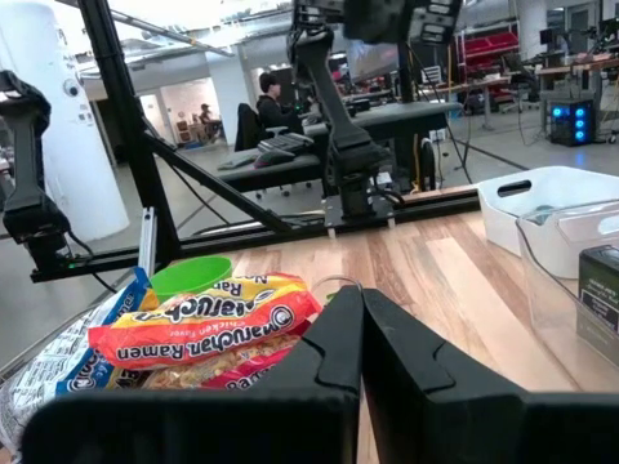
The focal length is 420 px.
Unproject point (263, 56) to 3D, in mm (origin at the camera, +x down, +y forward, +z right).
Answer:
(-2104, 5043, -544)

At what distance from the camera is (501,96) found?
16.817 ft

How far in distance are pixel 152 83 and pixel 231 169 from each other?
164.13 inches

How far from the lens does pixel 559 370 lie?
0.336 metres

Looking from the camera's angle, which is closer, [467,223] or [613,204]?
[613,204]

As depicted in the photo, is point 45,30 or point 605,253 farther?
point 45,30

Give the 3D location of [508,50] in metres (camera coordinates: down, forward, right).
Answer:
(-2.114, 4.808, 2.326)

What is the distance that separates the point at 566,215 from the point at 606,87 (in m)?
5.524

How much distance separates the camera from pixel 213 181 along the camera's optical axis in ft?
2.515

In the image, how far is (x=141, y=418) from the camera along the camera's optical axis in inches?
1.38

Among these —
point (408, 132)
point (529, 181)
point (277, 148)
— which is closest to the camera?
point (529, 181)

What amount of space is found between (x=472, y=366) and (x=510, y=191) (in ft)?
2.074

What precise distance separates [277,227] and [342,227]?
4.79 inches

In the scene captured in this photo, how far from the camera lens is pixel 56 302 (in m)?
3.089

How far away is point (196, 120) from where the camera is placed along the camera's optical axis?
5.065 m

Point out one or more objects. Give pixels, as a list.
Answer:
- packets (213, 326)

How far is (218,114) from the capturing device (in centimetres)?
507.1

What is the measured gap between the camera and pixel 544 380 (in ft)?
1.083
